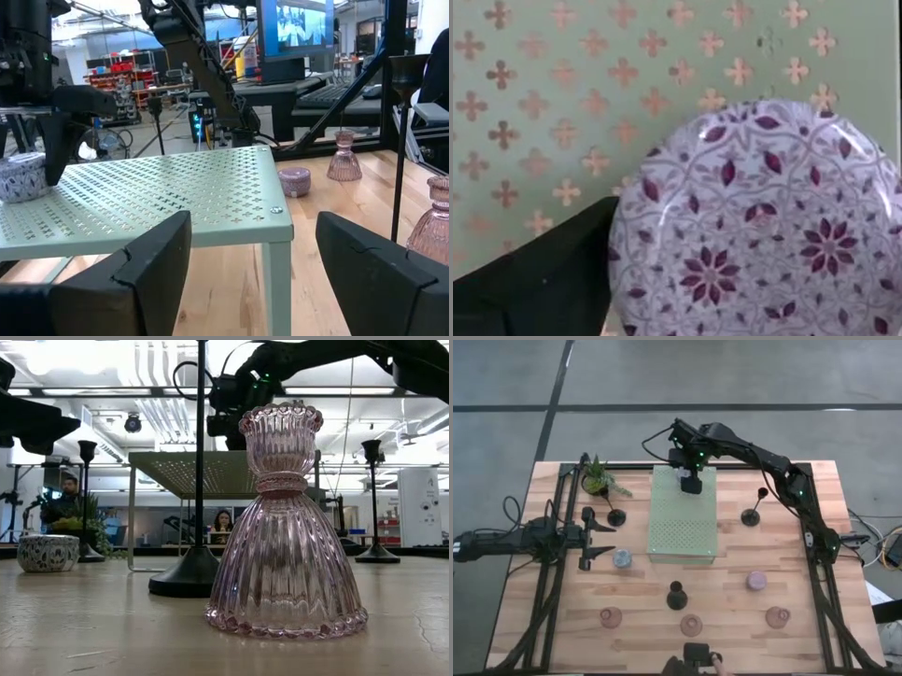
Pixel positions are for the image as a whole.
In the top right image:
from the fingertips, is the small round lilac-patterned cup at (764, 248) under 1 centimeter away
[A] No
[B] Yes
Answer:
[A]
